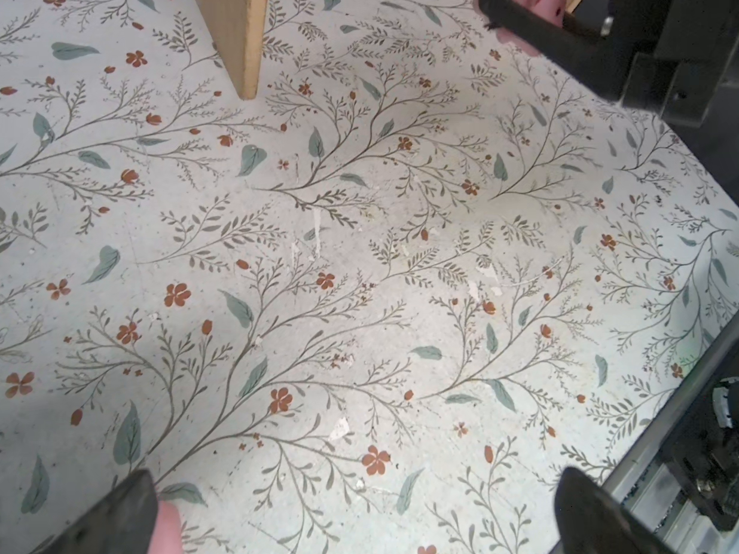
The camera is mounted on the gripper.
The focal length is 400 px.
Is the end pink plastic pig at column 165, row 551 right of the gripper or left of it?
Left
Robot, how far forward along the gripper's pointing direction is the end pink plastic pig at column 165, row 551 from your fingertips? A rough figure will do.
58 mm
From the gripper's perspective, how far above or below its aim is the end pink plastic pig at column 165, row 551? A rough figure will do.
122 mm down
